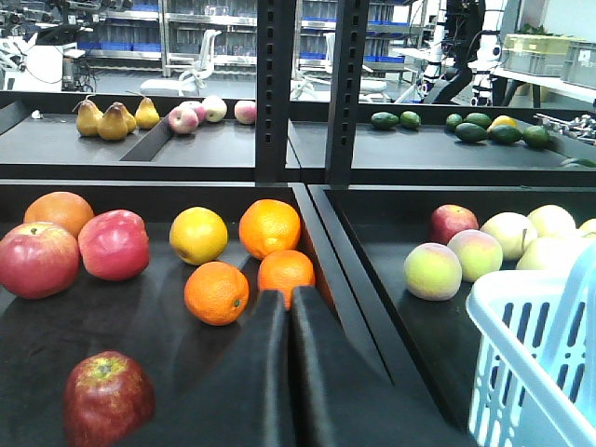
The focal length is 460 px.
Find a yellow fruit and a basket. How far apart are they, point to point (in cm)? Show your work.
Yellow fruit: pixel (197, 230), depth ≈ 63.9 cm
Basket: pixel (533, 398), depth ≈ 30.6 cm
Offset across the image ≈ 30.0 cm
Depth offset = 63.9 − 30.6 = 33.3 cm
Straight-line distance = √(offset across the image² + depth offset²) = √(30.0² + 33.3²) = 44.8 cm
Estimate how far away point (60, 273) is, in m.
0.561
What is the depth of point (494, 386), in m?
0.367
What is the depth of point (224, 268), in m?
0.542
